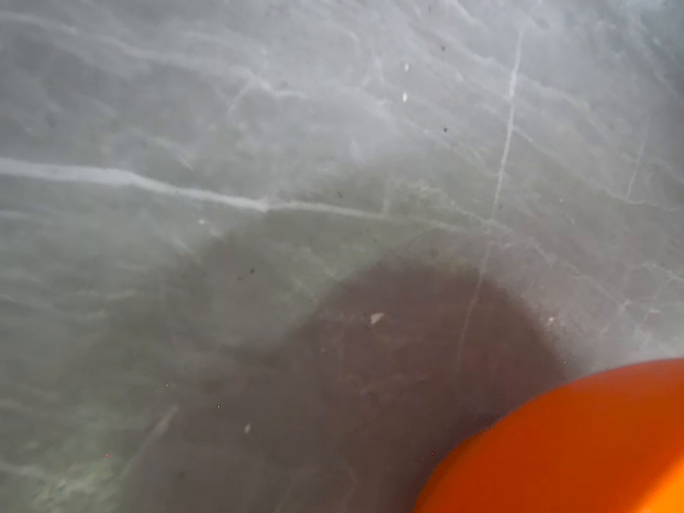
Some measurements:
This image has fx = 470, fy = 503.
**Question:** Which is closer: the spot at (578, 97), the spot at (60, 127)?
**Answer:** Between the spot at (578, 97) and the spot at (60, 127), the one closer to the camera is the spot at (60, 127).

**Question:** Depth to the spot at (102, 510), please.
**Answer:** In camera coordinates, the spot at (102, 510) has a depth of 10.0 centimetres.

**Question:** what is distance of the spot at (157, 25) to the camera
**Answer:** The camera depth at the spot at (157, 25) is 9.7 centimetres.

**Question:** Range to the spot at (552, 100)?
**Answer:** The camera sees the spot at (552, 100) at a depth of 11.5 centimetres.

**Question:** Estimate how far the spot at (157, 25) lies from the spot at (9, 446) in the physical scene.
**Answer:** The Euclidean distance from the spot at (9, 446) to the spot at (157, 25) measures 7.9 centimetres.

**Question:** What's the distance to the spot at (119, 81) from the camera position?
**Answer:** From the lens, the spot at (119, 81) is about 9.7 centimetres away.

**Question:** dist the spot at (578, 97) to the spot at (119, 81)?
**Answer:** Straight-line distance, the spot at (578, 97) to the spot at (119, 81): 10.3 centimetres.

